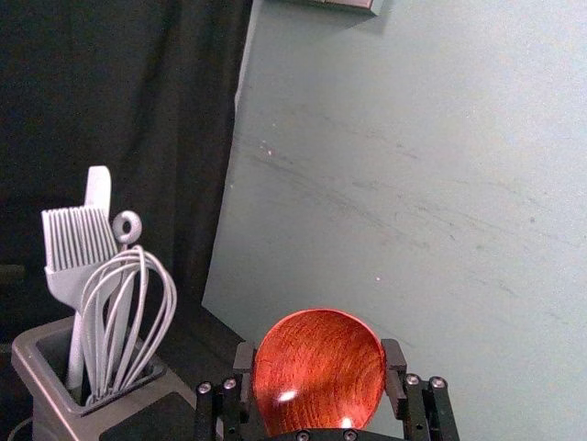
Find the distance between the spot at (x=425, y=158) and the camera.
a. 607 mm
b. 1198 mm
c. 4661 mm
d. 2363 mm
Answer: a.
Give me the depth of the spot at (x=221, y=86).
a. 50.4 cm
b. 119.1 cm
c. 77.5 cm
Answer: c.
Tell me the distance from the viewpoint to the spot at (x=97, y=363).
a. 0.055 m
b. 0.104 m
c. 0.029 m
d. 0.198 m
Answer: d.
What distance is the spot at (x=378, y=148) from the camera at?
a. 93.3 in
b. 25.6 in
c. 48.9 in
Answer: b.
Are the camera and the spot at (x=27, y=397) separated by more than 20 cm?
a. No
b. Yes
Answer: b.
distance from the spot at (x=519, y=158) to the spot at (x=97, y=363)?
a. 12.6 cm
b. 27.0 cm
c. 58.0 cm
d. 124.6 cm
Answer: c.
